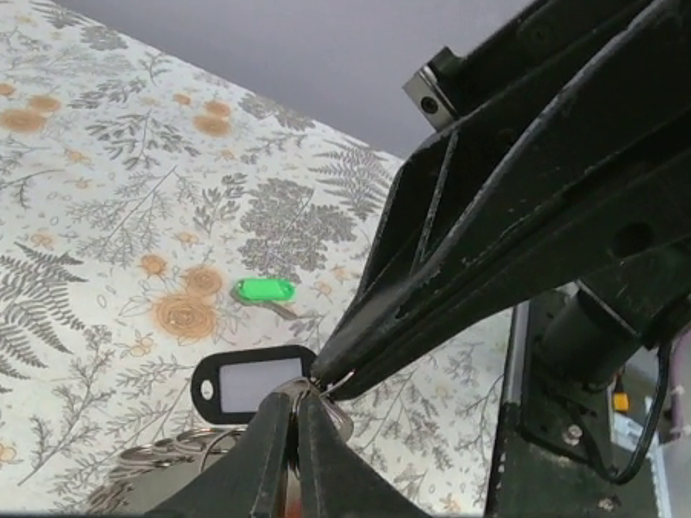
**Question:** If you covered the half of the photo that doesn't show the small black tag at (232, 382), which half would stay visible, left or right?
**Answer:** Left.

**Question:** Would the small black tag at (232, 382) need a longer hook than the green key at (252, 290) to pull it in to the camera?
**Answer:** No.

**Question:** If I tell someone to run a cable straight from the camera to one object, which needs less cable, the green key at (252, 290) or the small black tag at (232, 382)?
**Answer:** The small black tag.

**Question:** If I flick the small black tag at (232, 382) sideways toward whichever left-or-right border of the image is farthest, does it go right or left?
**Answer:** Right.

